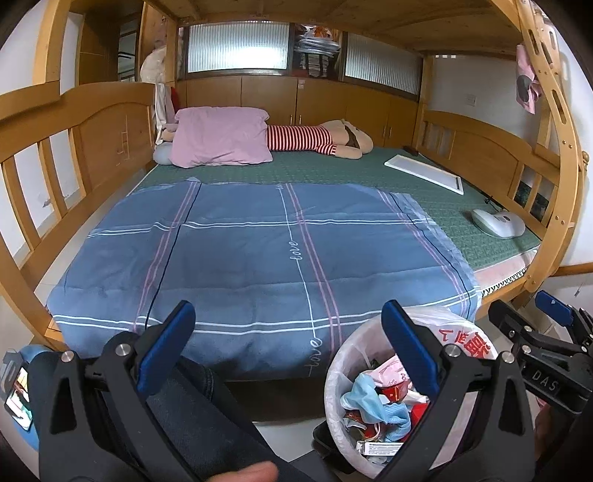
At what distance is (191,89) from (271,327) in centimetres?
157.2

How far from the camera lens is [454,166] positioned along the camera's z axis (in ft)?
4.257

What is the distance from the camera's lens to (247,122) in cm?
106.5

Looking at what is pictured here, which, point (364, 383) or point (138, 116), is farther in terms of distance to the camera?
point (138, 116)

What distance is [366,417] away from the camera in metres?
0.241

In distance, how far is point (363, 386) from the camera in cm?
25.7

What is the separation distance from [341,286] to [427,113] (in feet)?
5.977

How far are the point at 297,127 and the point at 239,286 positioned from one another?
3.715 feet

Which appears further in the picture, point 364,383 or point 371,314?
point 371,314

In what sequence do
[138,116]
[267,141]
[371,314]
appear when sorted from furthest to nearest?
1. [267,141]
2. [138,116]
3. [371,314]

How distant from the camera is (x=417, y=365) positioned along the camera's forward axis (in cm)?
7.1

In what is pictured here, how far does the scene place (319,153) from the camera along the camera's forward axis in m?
1.244

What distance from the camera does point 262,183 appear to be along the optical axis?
0.819m

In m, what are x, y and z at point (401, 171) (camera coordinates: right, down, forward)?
(0.589, -0.387, 1.144)

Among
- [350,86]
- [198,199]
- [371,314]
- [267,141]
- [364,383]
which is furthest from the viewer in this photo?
[350,86]

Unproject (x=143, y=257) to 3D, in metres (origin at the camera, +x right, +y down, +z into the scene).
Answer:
(-0.347, 0.040, 0.437)

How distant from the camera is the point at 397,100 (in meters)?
1.459

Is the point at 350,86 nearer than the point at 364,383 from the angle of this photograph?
No

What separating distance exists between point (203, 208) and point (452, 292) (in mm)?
705

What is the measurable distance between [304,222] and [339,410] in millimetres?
465

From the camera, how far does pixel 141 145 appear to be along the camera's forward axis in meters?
0.844

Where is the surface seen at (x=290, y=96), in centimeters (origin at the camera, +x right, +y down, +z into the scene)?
(-3.5, -99.2, 135.4)

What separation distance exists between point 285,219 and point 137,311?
430 mm
